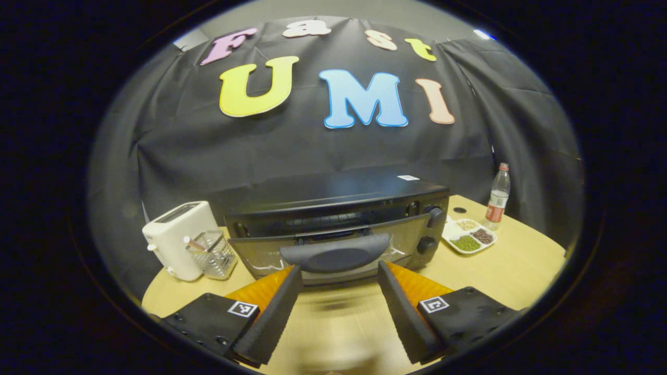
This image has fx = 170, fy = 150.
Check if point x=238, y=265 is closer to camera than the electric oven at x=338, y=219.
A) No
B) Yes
A) No
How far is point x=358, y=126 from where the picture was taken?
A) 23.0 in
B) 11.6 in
A) 23.0 in
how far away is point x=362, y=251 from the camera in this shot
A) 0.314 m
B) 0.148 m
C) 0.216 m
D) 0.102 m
B) 0.148 m
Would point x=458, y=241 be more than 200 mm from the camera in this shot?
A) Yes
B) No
A) Yes
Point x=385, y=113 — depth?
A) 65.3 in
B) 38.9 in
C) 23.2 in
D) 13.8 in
C) 23.2 in
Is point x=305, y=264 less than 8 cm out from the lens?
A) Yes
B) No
B) No
